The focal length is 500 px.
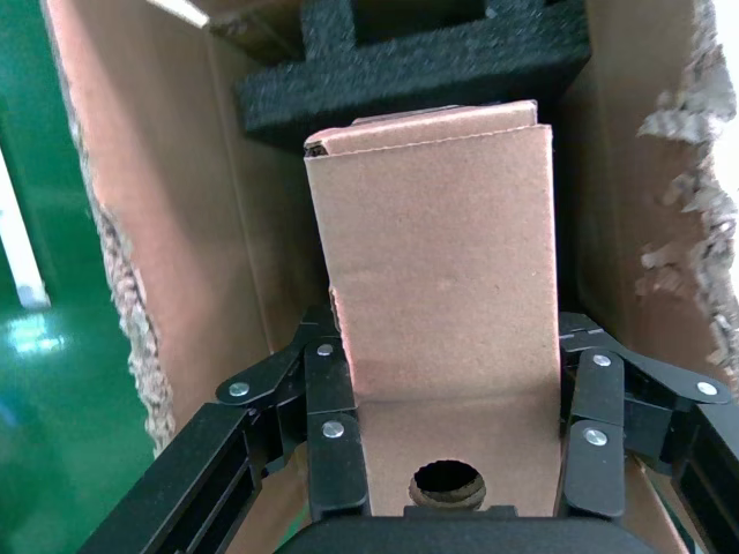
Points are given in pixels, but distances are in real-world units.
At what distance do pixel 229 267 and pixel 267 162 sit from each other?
13.5cm

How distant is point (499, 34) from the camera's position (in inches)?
13.57

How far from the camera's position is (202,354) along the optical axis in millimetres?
328

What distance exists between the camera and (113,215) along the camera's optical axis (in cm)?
27.4

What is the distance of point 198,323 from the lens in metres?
0.33

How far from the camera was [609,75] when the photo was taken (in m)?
0.31

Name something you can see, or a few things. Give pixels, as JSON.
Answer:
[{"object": "small box", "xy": [434, 267]}]

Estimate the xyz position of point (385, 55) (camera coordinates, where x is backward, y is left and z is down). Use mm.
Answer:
(-368, -12, -161)

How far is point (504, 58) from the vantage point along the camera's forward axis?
346mm

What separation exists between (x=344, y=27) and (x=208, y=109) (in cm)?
11.9

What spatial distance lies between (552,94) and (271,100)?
22.5cm

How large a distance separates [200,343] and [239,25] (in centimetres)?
26.4

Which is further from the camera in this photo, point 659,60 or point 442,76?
point 442,76

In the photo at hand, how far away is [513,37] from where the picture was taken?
0.34 meters

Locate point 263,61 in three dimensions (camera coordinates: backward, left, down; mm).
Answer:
(-470, 96, -198)

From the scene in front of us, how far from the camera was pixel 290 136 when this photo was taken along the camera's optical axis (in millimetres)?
443
